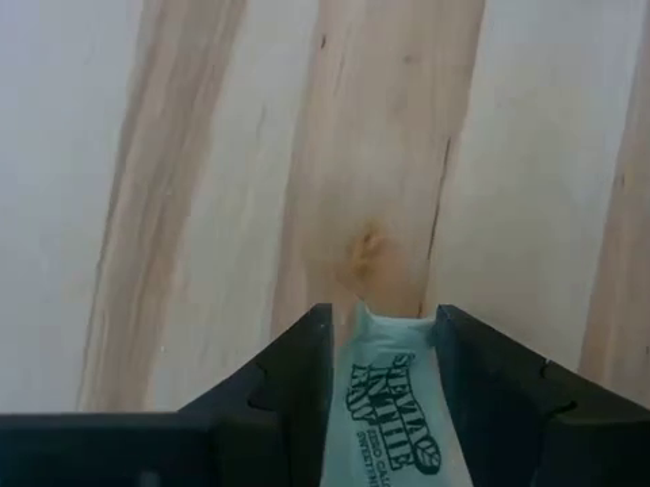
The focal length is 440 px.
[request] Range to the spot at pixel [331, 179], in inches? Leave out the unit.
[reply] 4.5
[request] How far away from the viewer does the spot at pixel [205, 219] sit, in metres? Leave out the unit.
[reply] 0.114
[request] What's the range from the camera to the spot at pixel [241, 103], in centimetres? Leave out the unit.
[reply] 11.3
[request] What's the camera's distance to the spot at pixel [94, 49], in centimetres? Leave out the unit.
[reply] 11.2
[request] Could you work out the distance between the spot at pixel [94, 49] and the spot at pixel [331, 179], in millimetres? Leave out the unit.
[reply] 68
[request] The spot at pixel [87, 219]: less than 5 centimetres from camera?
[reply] no
